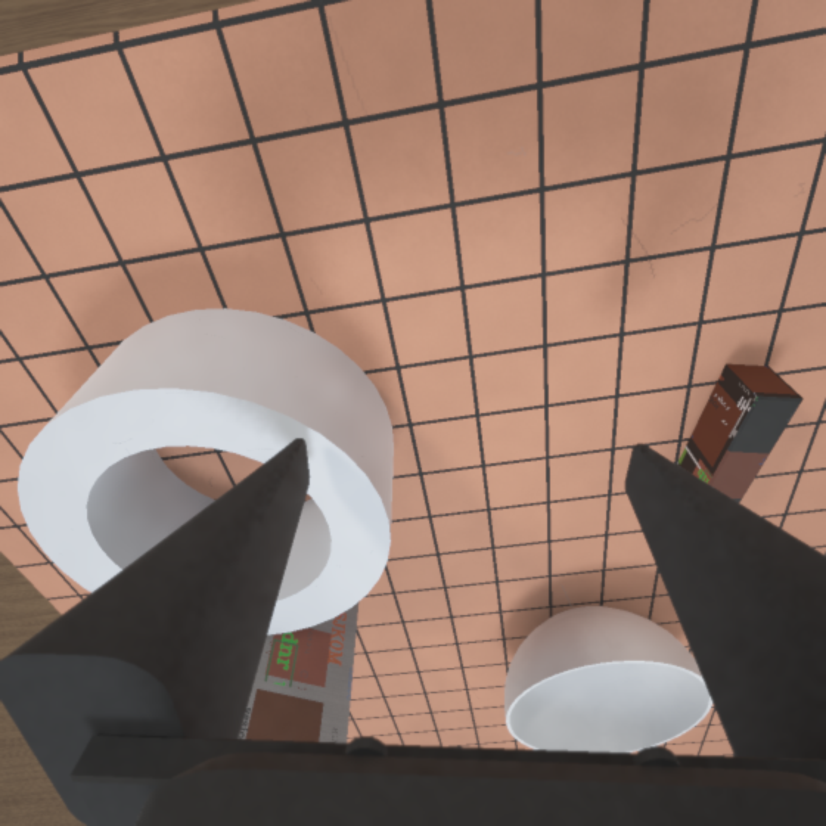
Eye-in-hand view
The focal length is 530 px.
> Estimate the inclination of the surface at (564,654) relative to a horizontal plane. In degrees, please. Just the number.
84
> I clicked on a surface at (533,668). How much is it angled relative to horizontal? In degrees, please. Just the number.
84
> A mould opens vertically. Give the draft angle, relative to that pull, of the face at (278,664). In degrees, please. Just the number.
0
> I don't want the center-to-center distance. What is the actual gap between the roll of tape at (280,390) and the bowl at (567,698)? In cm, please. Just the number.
10.5
